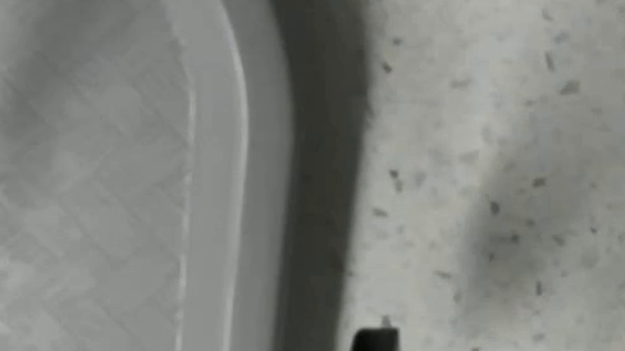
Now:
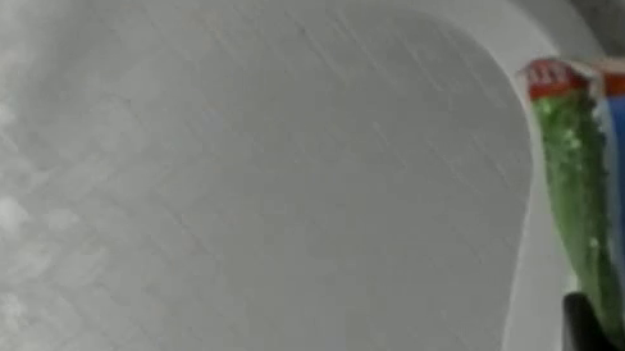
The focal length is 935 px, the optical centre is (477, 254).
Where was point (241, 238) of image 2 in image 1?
out of view
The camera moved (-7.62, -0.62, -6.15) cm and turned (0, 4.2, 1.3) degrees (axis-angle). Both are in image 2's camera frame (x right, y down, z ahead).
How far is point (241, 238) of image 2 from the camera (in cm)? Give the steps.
Same point in image 1: out of view, so can't triangulate
Depth by eye: about 22.3 cm
